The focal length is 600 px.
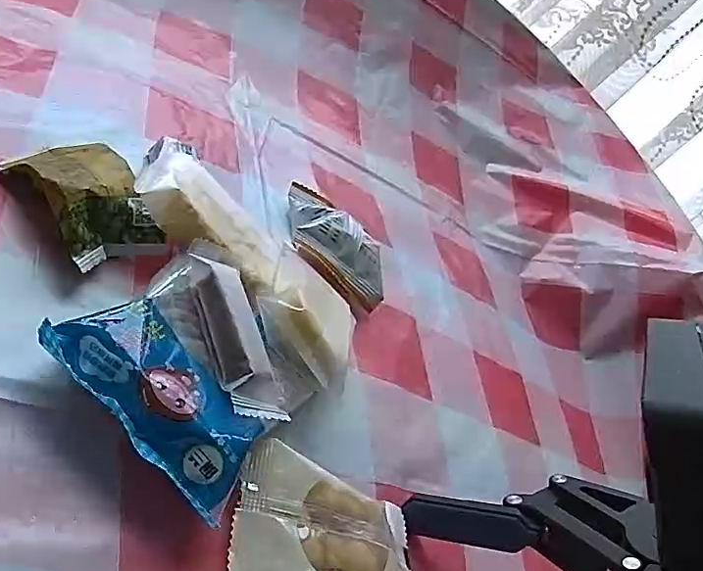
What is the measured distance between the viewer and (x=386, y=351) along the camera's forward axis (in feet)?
1.02

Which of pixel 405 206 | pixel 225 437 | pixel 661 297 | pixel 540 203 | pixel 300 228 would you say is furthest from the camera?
pixel 540 203

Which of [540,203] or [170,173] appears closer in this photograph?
[170,173]

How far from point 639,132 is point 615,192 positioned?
401 mm

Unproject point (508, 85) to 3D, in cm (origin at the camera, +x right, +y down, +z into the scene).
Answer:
(17.6, -21.9, 61.8)

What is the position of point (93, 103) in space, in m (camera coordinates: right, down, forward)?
(-0.123, -0.100, 0.283)

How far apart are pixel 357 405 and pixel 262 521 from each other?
0.09 m

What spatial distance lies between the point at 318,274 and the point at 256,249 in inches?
1.48

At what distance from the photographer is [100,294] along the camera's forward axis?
20.9cm

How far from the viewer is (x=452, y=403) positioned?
0.33 m

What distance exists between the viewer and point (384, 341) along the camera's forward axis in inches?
12.38

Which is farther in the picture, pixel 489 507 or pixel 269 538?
pixel 489 507

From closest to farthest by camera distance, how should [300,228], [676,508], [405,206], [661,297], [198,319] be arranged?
[676,508], [198,319], [300,228], [405,206], [661,297]

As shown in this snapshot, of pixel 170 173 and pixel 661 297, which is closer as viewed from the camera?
pixel 170 173

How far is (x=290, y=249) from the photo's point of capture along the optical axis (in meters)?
0.28

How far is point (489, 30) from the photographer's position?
0.62 m

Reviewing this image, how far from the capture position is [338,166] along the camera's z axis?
1.351ft

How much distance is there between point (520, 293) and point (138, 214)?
365 millimetres

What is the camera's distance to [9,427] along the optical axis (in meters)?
0.15

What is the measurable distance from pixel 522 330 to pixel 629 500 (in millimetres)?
247

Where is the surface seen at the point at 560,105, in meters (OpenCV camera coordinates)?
(0.242, -0.211, 0.641)

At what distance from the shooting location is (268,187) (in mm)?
334

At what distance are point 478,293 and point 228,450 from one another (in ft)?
0.98
